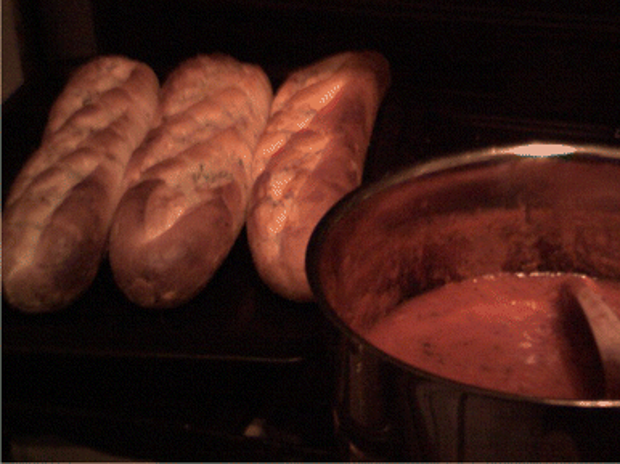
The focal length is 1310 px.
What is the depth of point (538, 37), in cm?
94.2
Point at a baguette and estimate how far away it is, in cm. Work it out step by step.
Position in the image: (190, 180)
Endpoints: (145, 305), (232, 58)
Span in pixels = sqrt((232 - 145)**2 + (305 - 58)**2) = 262 px
Real span ~ 16.8 cm
Depth = focal length * real span / span in pixels = 1310 * 16.8 / 262 = 84.0 cm
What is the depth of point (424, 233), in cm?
73.7
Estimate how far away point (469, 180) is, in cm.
72.3
